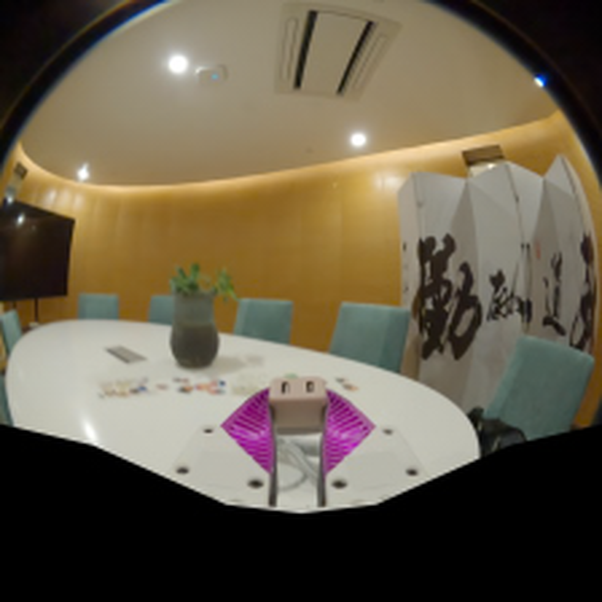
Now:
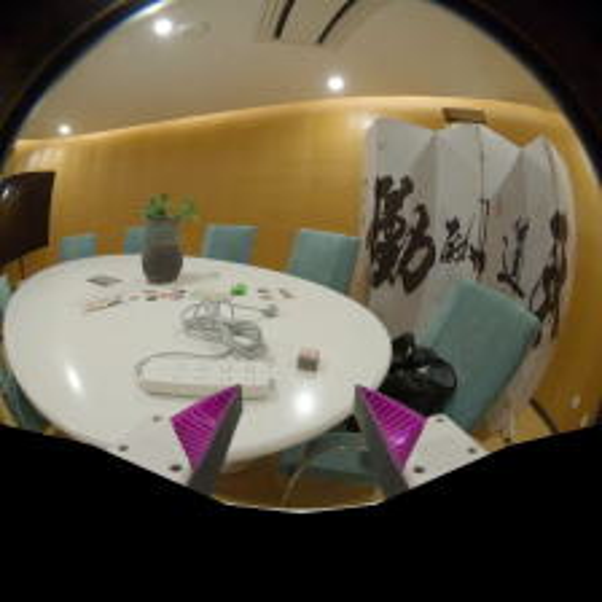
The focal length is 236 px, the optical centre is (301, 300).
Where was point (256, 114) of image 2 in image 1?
[281, 178]
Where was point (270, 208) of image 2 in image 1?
[302, 279]
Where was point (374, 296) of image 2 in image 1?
[425, 368]
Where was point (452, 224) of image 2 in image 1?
[497, 278]
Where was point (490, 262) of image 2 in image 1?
[535, 309]
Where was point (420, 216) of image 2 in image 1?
[465, 275]
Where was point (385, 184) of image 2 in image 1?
[428, 246]
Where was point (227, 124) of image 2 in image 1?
[252, 190]
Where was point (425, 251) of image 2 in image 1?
[472, 311]
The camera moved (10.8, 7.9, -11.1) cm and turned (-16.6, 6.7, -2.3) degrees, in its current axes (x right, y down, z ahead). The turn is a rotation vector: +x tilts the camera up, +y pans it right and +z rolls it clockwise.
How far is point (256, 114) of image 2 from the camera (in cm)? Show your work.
Match in image 1: (281, 178)
Lens distortion: too large to triangulate
Depth by eye ≈ 238.9 cm
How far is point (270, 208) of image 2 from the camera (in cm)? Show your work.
Match in image 1: (302, 279)
Lens distortion: small
With the camera's turn undone = (302, 279) rotated by (16.6, -6.7, 2.3) degrees = (276, 205)
Parallax in x = 276 - 270 = 6 px, too small to triangulate
Depth by eye ≈ 280.0 cm
